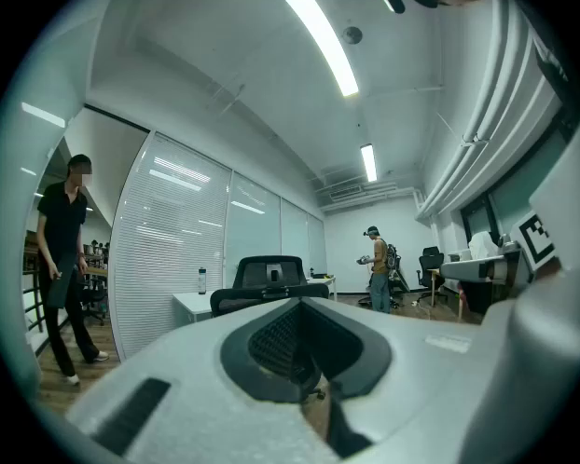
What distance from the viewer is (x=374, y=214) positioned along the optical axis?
3.584 metres

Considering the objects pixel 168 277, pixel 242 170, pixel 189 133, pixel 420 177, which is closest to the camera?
pixel 168 277

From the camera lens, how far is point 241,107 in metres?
1.827

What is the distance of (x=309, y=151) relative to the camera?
2691mm

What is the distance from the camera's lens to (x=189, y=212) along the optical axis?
128.6 cm

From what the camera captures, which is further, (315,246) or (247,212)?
(315,246)

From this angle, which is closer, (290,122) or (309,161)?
(290,122)

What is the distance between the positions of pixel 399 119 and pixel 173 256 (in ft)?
12.323

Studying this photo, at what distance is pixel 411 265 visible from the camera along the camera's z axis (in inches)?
113.10

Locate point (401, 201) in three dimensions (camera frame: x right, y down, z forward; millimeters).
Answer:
(3065, -837, 3219)

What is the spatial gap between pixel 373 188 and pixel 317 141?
6.598 ft

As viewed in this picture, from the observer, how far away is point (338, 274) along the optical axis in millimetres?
3761

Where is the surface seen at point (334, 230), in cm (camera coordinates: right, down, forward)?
(132.3, -4.2, 408.3)

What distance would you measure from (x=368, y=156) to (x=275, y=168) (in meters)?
1.716

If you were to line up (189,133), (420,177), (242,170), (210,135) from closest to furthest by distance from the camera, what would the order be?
(189,133) → (210,135) → (242,170) → (420,177)

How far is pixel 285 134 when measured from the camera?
7.417ft

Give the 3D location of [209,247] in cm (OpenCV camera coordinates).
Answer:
(-88.0, 16.8, 141.5)

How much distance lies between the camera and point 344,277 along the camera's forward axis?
367.2 centimetres

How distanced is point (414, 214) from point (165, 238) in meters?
4.889

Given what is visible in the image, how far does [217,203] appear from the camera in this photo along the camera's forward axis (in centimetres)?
157.2

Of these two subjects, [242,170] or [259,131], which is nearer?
[242,170]

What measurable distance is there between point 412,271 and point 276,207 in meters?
3.690

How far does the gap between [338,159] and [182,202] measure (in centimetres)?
309.6
